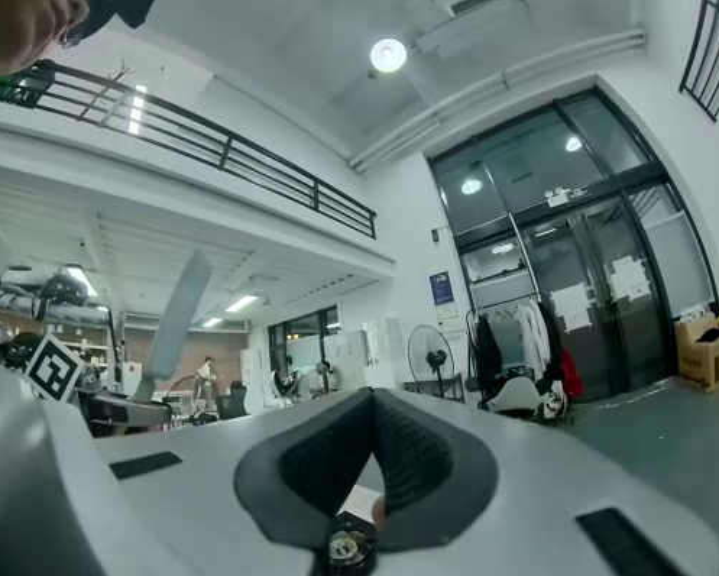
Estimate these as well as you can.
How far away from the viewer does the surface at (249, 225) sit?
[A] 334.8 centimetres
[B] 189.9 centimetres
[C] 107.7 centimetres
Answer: B
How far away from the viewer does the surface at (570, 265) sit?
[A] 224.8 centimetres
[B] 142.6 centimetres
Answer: A
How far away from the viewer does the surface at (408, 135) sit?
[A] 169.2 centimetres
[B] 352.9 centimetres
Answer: B
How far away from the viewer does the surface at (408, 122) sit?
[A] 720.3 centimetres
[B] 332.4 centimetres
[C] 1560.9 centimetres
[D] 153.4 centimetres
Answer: B
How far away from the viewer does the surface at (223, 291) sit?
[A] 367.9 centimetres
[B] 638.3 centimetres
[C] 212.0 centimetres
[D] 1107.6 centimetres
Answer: A
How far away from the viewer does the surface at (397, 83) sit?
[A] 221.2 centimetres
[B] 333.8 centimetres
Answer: B
